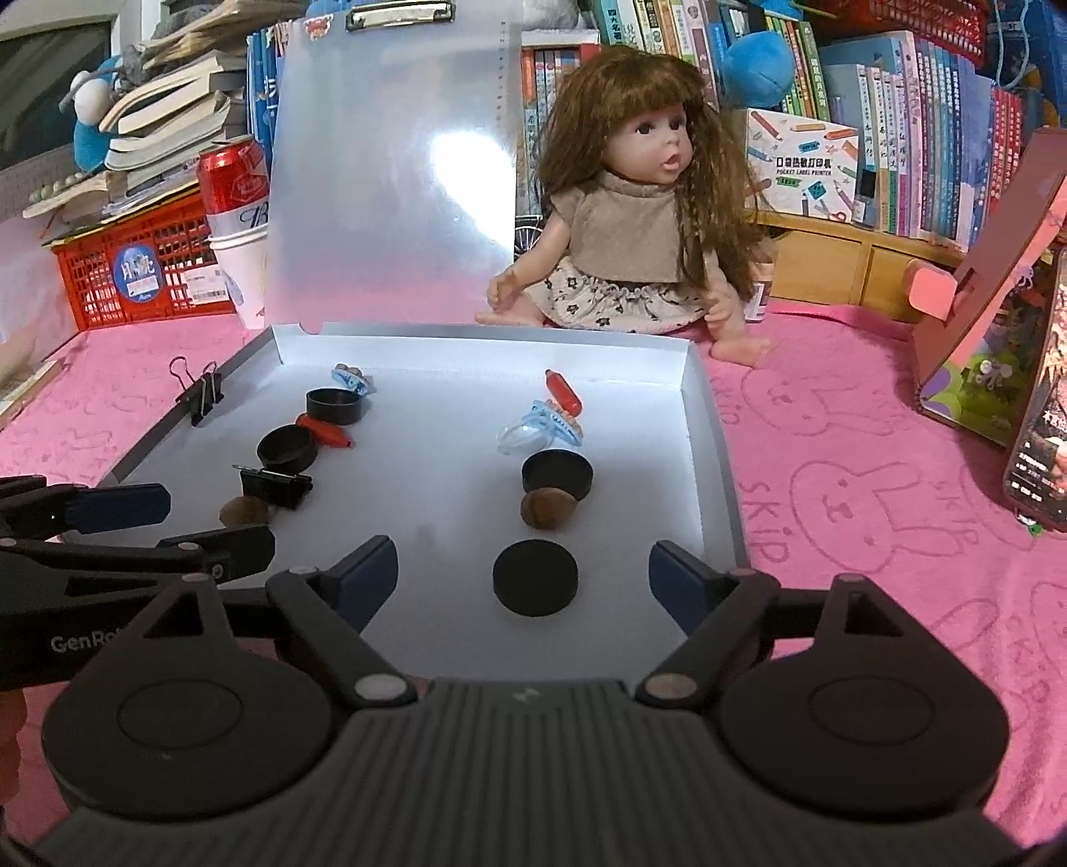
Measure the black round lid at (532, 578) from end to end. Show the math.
Actual size ≈ 3.3 cm
Endpoints: (493, 578), (577, 578)
Size in pixels = 577 - 493 = 84 px
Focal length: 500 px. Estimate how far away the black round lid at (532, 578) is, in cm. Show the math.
Distance = focal length × actual size / size in pixels = 500 × 3.3 / 84 = 19.6 cm
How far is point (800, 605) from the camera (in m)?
0.077
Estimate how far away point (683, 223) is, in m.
0.338
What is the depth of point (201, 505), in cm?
22.4
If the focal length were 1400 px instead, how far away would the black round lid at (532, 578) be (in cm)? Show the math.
Distance = focal length × actual size / size in pixels = 1400 × 3.3 / 84 = 55.0 cm
